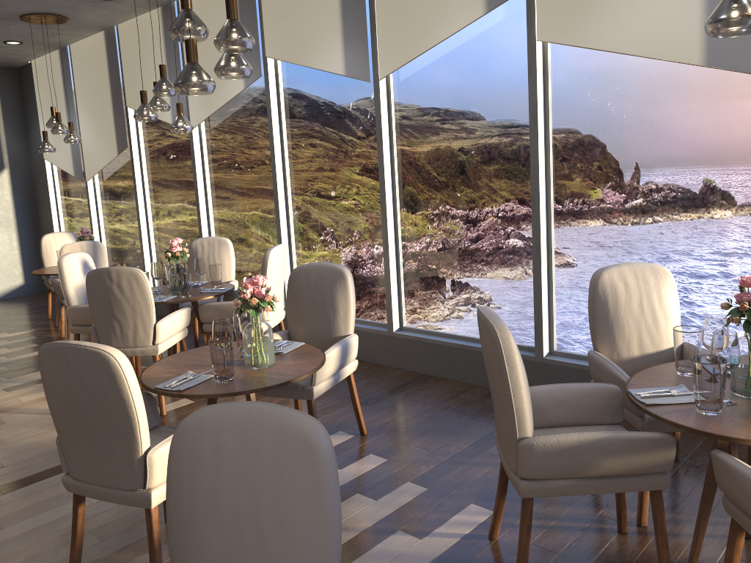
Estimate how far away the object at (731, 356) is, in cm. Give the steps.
Opposite edges: (723, 326), (731, 405)
True span: about 26.8 cm
Span in the image = sqrt((731 - 723)^2 + (405 - 326)^2) = 79 px
Focal length: about 650 px
Distance = focal length * true span / span in the image = 650 * 26.8 / 79 = 220.5 cm
